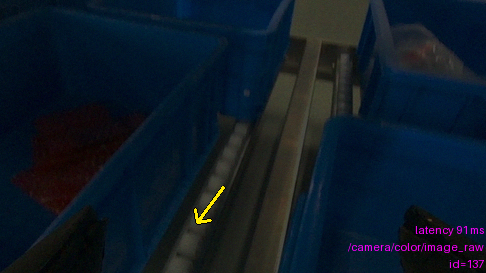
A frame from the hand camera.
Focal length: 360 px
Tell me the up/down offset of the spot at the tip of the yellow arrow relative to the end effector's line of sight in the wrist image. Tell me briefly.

Jog 0.247 m down.

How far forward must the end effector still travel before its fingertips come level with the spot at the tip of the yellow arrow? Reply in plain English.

The spot at the tip of the yellow arrow: 0.259 m.

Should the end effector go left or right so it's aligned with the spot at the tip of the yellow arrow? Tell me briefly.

My answer: left.

